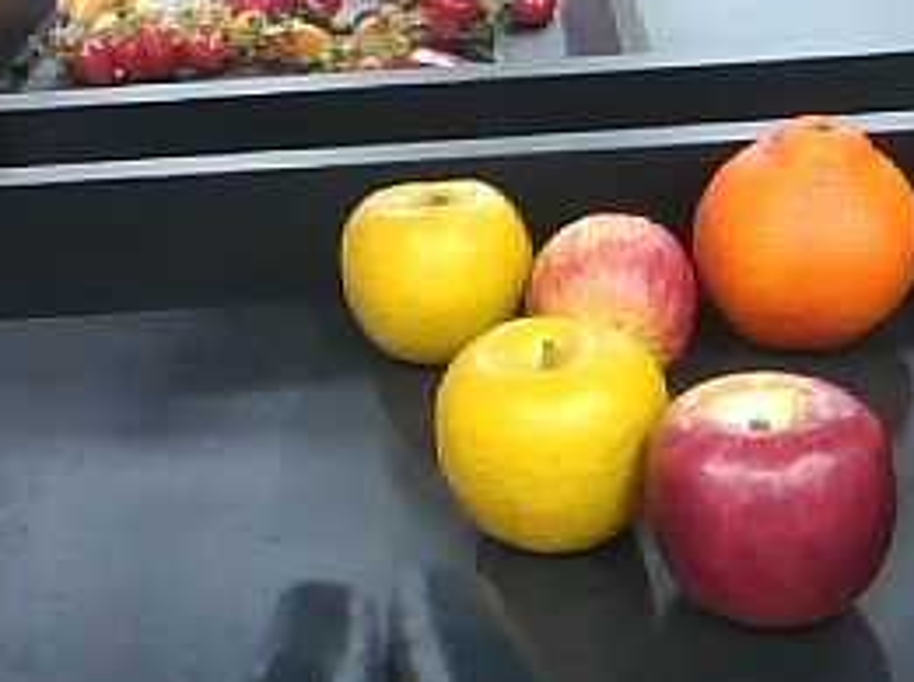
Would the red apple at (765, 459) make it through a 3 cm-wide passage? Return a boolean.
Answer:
false
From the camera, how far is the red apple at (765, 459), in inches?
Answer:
21.3
